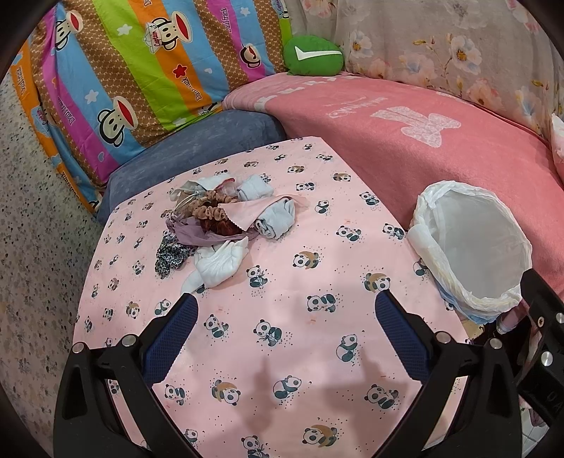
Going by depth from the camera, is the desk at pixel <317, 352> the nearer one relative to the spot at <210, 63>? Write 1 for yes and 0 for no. 1
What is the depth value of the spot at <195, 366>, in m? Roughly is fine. Roughly 0.21 meters
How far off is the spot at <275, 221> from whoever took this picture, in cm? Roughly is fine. Roughly 30 centimeters
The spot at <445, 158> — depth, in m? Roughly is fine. Roughly 0.34 meters
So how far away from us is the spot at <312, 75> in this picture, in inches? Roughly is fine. Roughly 39 inches
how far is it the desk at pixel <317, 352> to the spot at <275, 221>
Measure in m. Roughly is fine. Roughly 0.18 meters
